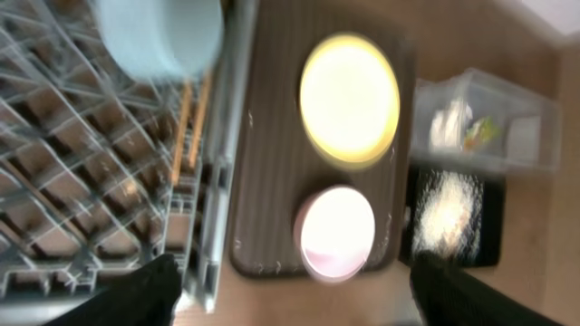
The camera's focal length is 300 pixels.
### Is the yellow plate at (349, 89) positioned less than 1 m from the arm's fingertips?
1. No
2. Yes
2. Yes

